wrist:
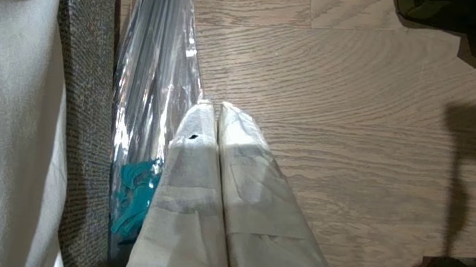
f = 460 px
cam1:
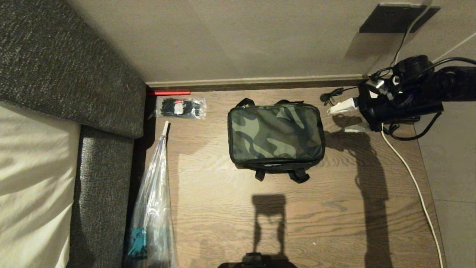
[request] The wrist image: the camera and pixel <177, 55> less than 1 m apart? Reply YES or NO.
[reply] YES
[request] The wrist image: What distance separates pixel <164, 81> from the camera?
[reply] 0.578 m
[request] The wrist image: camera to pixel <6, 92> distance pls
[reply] 0.176 m
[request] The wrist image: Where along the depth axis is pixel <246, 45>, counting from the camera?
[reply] 0.626 m
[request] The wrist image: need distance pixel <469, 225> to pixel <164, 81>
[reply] 0.444 m
